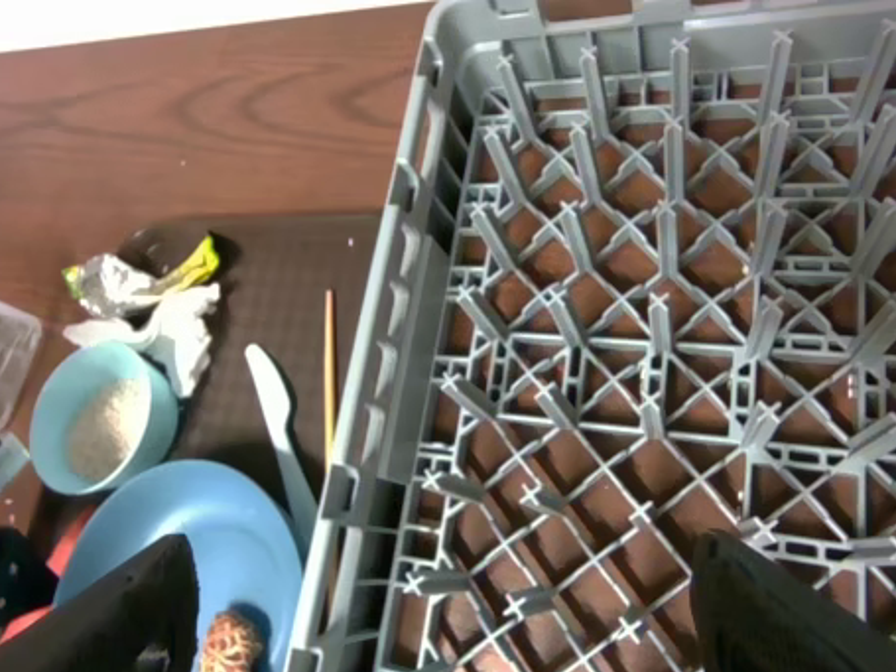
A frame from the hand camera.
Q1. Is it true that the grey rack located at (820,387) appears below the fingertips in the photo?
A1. No.

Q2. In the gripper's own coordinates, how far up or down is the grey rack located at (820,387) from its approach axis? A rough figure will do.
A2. The up/down offset of the grey rack located at (820,387) from the tool axis, in the gripper frame, is 10cm down.

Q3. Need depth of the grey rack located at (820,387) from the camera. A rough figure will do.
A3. Its depth is about 36cm.

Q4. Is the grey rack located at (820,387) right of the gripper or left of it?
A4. Going by the photo, right.

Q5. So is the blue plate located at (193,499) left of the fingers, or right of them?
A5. The blue plate located at (193,499)? left.

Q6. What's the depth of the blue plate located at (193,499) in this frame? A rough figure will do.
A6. Roughly 46cm from the viewpoint.

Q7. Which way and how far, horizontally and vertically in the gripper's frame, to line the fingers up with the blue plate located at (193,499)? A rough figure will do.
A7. The gripper should go 19cm to the left and 22cm down.

